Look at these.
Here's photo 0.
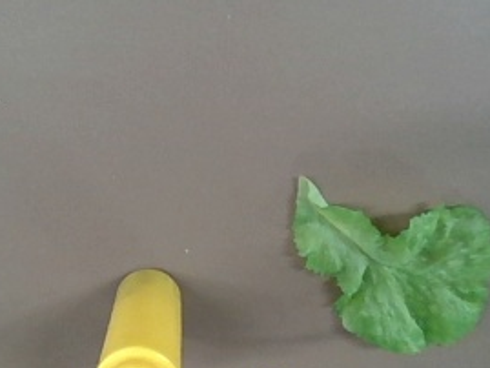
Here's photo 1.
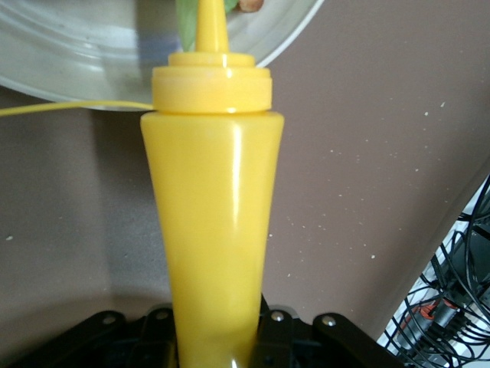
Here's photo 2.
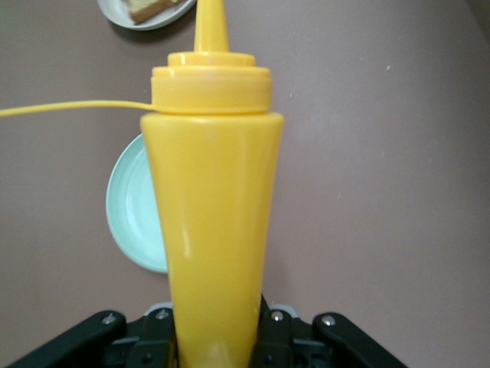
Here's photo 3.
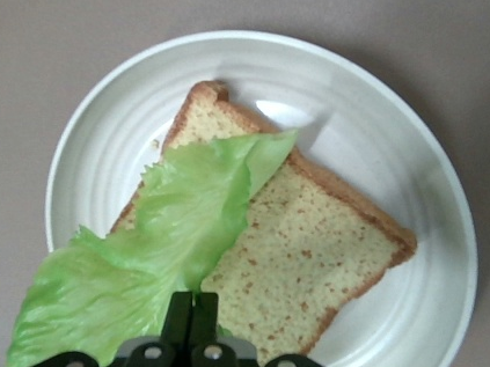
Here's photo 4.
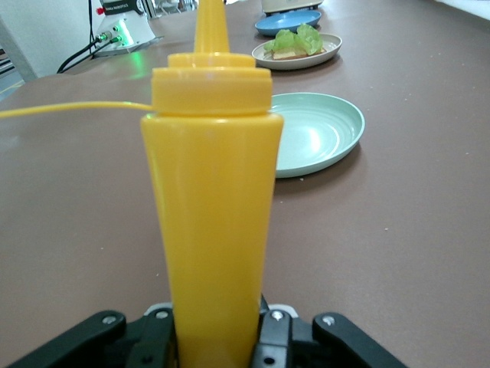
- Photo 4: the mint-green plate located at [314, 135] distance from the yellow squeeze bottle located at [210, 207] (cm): 34
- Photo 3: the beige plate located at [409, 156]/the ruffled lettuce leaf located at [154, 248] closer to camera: ruffled lettuce leaf
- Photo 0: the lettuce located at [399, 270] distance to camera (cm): 51
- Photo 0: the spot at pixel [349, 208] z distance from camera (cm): 51
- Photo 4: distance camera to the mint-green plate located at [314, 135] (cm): 39
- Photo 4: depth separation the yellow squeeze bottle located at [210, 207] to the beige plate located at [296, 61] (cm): 51
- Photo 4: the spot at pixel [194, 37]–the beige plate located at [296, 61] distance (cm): 60
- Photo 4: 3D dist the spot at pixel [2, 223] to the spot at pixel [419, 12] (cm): 103
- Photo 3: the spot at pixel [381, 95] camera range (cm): 18
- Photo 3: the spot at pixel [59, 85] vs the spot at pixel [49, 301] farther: spot at pixel [59, 85]
